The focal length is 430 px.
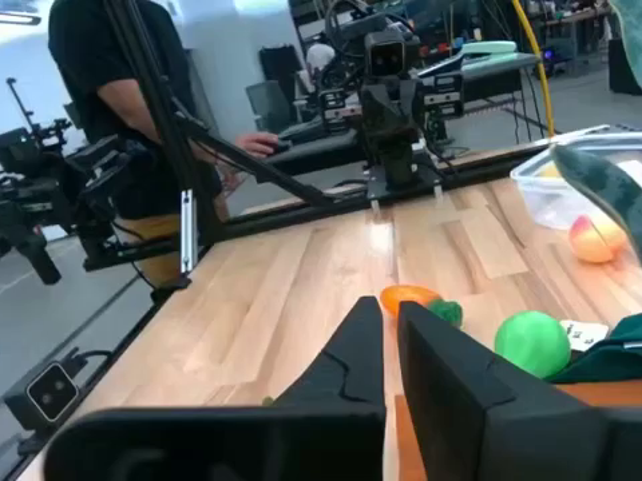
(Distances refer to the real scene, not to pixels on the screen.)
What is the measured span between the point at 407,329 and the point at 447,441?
0.087 feet

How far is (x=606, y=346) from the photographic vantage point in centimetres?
27.0

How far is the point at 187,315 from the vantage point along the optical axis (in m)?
0.567

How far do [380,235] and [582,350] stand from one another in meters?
0.349

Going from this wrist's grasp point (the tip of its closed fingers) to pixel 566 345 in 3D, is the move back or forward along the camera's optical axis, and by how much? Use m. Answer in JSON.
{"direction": "forward", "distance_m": 0.171}

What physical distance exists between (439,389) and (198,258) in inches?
28.92

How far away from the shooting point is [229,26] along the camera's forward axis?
17.010ft

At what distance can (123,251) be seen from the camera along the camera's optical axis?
87.9 cm

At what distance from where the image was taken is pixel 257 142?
1.173 m

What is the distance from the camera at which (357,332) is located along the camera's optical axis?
3.31 inches

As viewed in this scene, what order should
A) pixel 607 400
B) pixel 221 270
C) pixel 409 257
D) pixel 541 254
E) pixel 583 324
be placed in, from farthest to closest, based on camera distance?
pixel 221 270, pixel 409 257, pixel 541 254, pixel 583 324, pixel 607 400

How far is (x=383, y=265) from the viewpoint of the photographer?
541 millimetres

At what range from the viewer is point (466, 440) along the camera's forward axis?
0.061 m

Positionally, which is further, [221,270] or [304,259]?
[221,270]

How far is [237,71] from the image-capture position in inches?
211.47

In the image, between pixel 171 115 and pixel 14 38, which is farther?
pixel 14 38

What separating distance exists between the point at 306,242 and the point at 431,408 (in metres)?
0.617

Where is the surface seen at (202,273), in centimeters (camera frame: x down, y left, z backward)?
(5.2, 18.7, -69.6)

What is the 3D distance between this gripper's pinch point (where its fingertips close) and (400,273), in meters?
0.409

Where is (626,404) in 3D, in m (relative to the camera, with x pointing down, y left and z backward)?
(0.097, -0.180, -0.245)

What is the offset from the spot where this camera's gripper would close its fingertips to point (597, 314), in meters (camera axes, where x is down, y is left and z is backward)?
(0.043, -0.215, -0.240)

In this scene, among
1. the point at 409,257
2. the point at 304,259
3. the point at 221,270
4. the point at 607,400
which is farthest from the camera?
the point at 221,270

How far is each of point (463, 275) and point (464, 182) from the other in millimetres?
307

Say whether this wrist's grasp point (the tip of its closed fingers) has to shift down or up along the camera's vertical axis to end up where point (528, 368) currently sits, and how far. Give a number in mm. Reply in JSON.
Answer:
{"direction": "down", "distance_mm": 64}

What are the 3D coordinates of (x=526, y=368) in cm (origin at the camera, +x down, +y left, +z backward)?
(8.4, -13.4, -27.6)

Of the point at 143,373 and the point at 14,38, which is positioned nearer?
the point at 143,373

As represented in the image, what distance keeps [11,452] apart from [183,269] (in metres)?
1.554
